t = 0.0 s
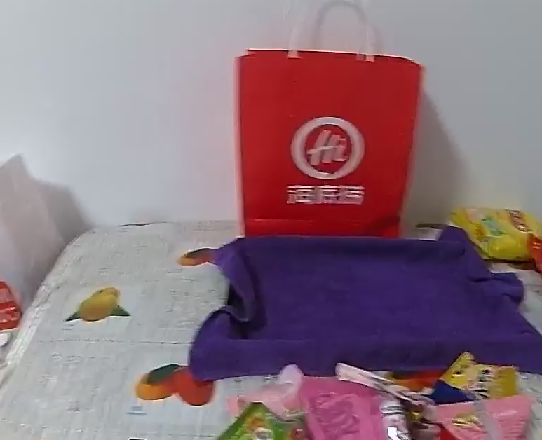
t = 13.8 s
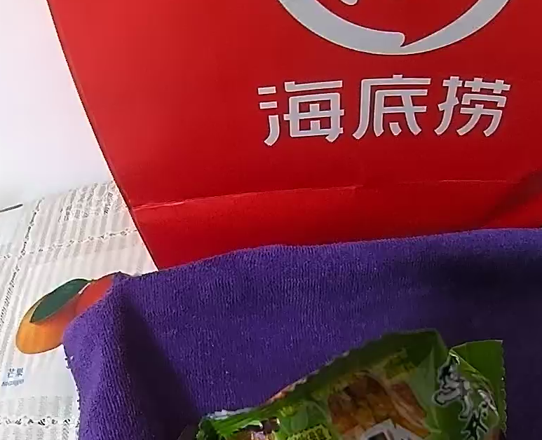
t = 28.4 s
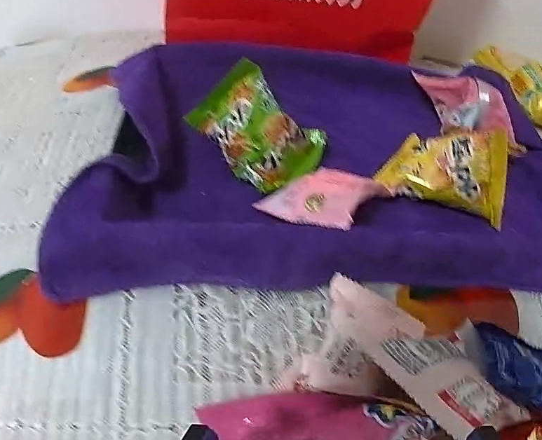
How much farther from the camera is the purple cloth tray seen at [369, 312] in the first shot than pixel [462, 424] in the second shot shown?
16.2 inches
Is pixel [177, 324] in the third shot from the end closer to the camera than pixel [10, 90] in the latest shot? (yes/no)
no
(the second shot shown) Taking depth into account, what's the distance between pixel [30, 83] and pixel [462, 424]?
roughly 11.8 inches
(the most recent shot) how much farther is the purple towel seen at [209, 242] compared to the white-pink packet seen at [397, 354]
roughly 1.2 inches
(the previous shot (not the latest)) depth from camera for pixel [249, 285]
roughly 6.8 inches
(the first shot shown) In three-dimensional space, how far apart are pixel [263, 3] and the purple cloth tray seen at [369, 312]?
roughly 17.9 inches
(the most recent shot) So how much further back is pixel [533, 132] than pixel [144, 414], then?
roughly 6.2 inches
